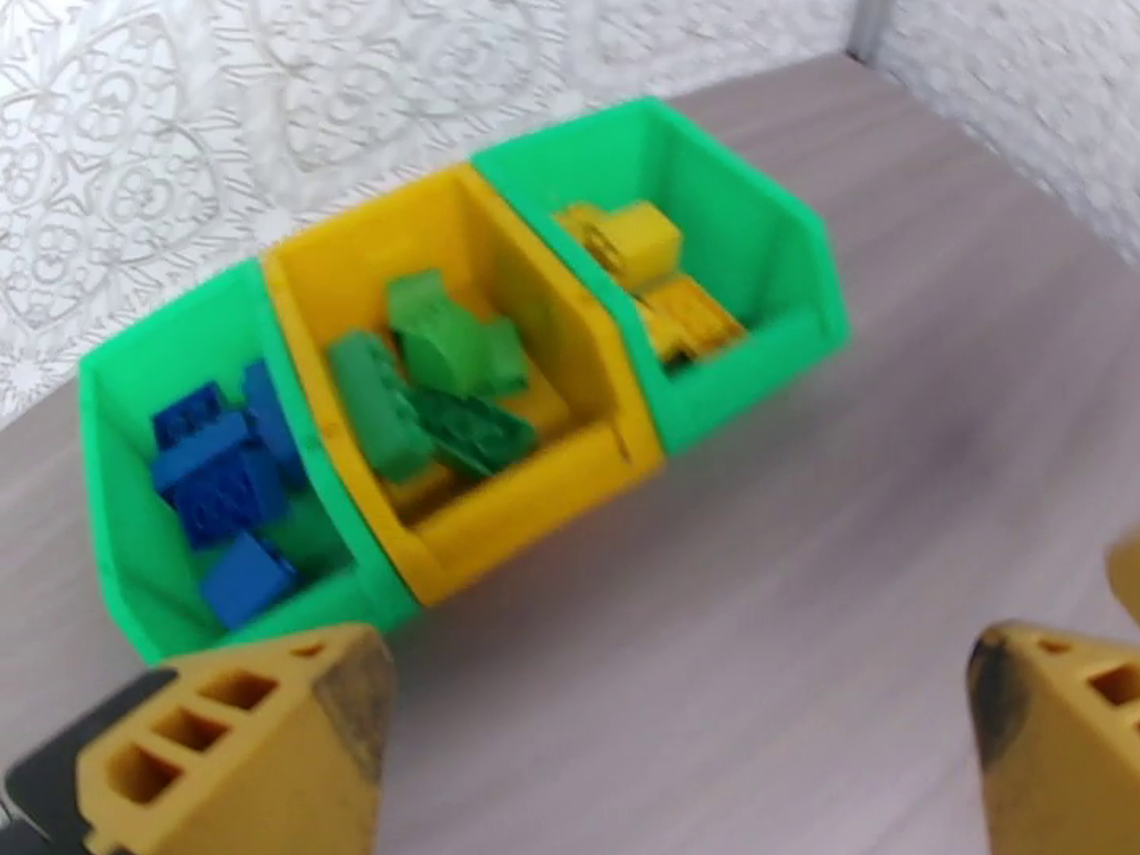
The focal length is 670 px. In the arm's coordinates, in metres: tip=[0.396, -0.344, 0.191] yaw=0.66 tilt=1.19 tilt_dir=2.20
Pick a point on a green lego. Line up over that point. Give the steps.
Green lego: at (390, 437)
Where the gripper would land: (627, 768)
Gap right in the image ≈ -0.101 m
Gap up in the image ≈ 0.114 m
Image right, in the arm's axes = (cos(yaw), sin(yaw)) = (cos(0.66), sin(0.66)) = (0.790, 0.613)
Image up, in the arm's axes = (-sin(yaw), cos(yaw)) = (-0.613, 0.790)
Move = gap right × image right + gap up × image up = -0.101 × (0.790, 0.613) + 0.114 × (-0.613, 0.790) = (-0.150, 0.028) m
Target = tip + move = (0.396, -0.344) + (-0.150, 0.028) = (0.246, -0.316) m
Distance to move = √((-0.150)² + 0.028²) = 0.153 m
Lined up before the move (within 0.02 m)? 0.153 ≥ 0.02, so no
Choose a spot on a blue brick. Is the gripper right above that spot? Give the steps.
Blue brick: at (248, 577)
Where the gripper would land: (627, 768)
Gap right in the image ≈ -0.163 m
Gap up in the image ≈ 0.052 m
Image right, in the arm's axes = (cos(yaw), sin(yaw)) = (cos(0.66), sin(0.66)) = (0.790, 0.613)
Image up, in the arm's axes = (-sin(yaw), cos(yaw)) = (-0.613, 0.790)
Move = gap right × image right + gap up × image up = -0.163 × (0.790, 0.613) + 0.052 × (-0.613, 0.790) = (-0.161, -0.059) m
Target = tip + move = (0.396, -0.344) + (-0.161, -0.059) = (0.235, -0.403) m
Distance to move = √((-0.161)² + (-0.059)²) = 0.171 m
Lined up (within 0.02 m)? 0.171 ≥ 0.02, so no
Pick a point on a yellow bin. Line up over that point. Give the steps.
Yellow bin: at (444, 528)
Where the gripper would land: (627, 768)
Gap right in the image ≈ -0.074 m
Gap up in the image ≈ 0.082 m
Image right, in the arm's axes = (cos(yaw), sin(yaw)) = (cos(0.66), sin(0.66)) = (0.790, 0.613)
Image up, in the arm's axes = (-sin(yaw), cos(yaw)) = (-0.613, 0.790)
Move = gap right × image right + gap up × image up = -0.074 × (0.790, 0.613) + 0.082 × (-0.613, 0.790) = (-0.109, 0.019) m
Target = tip + move = (0.396, -0.344) + (-0.109, 0.019) = (0.287, -0.325) m
Distance to move = √((-0.109)² + 0.019²) = 0.111 m
Lined up before the move (within 0.02 m)? 0.111 ≥ 0.02, so no
